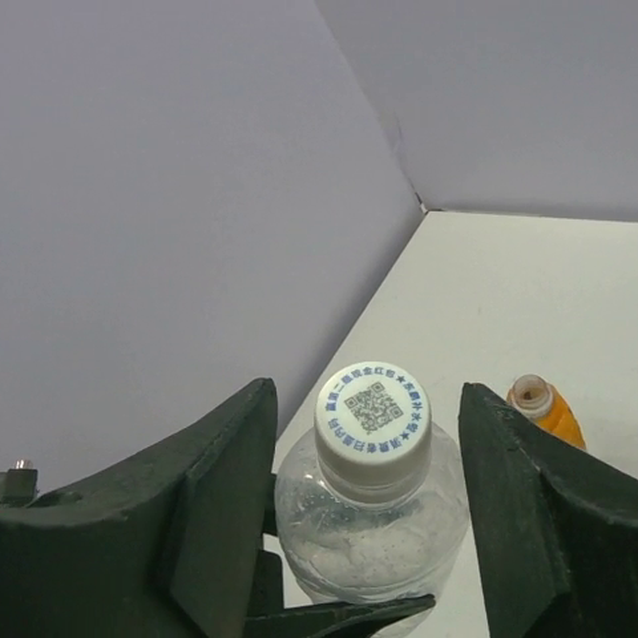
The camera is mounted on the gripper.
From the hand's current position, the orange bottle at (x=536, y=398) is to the right.
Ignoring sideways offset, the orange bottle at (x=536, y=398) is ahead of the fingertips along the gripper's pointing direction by 15.6 centimetres.
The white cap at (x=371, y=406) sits 0.5 centimetres from the gripper's fingertips.
